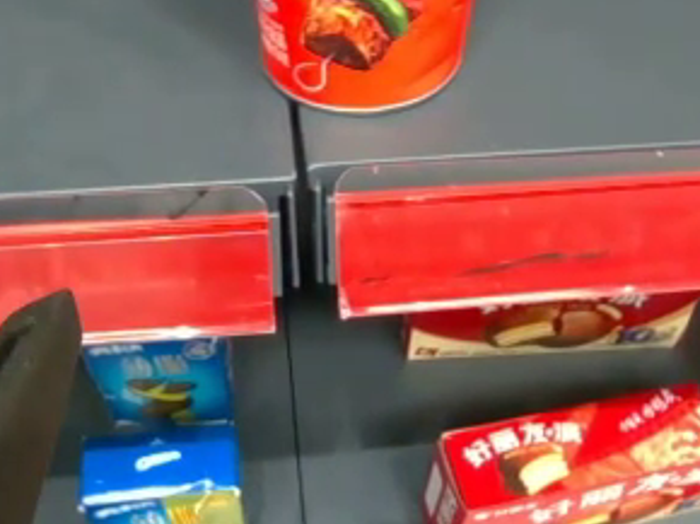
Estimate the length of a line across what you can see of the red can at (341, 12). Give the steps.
Real span ≈ 6.9 cm
Opposite edges: (259, 12), (469, 12)
Span in pixels = 469 - 259 = 210 px
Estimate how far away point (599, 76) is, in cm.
27.6
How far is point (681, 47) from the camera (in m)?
0.282
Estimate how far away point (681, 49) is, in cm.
28.2
